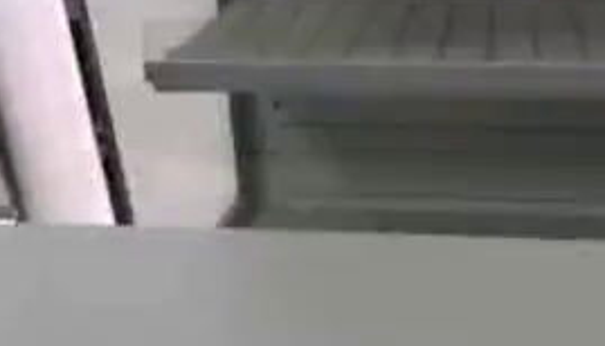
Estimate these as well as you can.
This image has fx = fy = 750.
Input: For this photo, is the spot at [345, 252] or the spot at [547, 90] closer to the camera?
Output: spot at [345, 252]
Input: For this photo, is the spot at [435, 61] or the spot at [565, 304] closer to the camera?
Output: spot at [565, 304]
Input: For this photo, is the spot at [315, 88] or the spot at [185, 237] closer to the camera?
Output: spot at [185, 237]
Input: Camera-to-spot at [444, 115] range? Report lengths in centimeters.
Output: 125.7
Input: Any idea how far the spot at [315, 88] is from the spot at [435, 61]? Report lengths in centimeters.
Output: 14.5
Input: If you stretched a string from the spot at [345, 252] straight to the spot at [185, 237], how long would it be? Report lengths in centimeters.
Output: 8.6
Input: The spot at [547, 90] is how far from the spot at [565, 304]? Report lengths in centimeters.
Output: 58.5
